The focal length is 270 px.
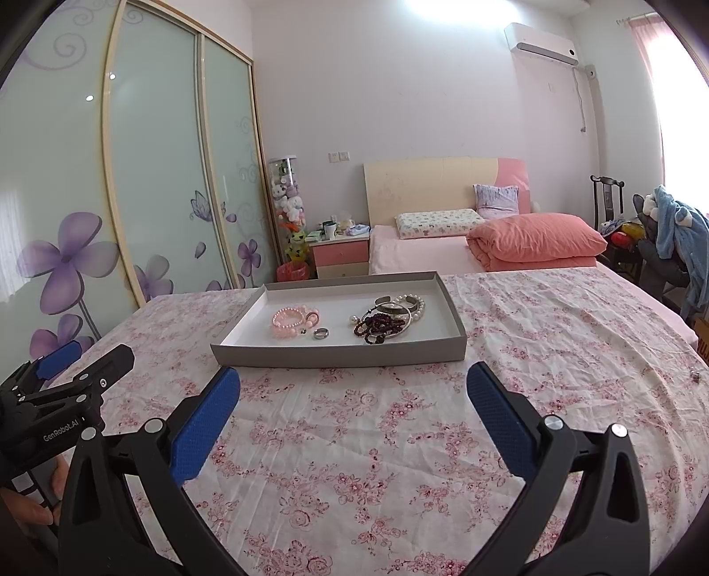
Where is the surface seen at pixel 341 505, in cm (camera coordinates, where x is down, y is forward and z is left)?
(16.5, 15.8, 0.9)

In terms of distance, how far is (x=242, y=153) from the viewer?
183.7 cm

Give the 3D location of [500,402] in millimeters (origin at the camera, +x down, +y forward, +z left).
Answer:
(38, 77, -49)

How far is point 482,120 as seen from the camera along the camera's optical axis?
187.8 cm

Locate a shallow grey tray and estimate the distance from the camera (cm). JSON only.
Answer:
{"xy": [337, 355], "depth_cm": 30.4}

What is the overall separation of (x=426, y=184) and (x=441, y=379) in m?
2.128

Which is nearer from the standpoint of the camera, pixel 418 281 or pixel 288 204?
pixel 418 281

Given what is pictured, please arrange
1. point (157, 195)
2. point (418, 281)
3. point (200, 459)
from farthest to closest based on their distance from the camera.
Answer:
1. point (157, 195)
2. point (418, 281)
3. point (200, 459)

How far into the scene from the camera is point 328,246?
2.093 m

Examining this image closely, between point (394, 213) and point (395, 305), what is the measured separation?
6.287ft

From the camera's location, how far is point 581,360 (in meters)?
0.240

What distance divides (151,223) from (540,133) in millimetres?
3062

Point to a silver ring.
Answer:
[321, 333]

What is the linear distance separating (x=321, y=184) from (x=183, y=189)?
4.175ft

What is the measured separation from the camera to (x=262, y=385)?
300 millimetres

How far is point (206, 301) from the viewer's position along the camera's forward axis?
560 millimetres

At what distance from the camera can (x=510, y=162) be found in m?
1.946

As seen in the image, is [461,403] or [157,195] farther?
[157,195]

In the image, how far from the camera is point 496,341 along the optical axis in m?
0.313
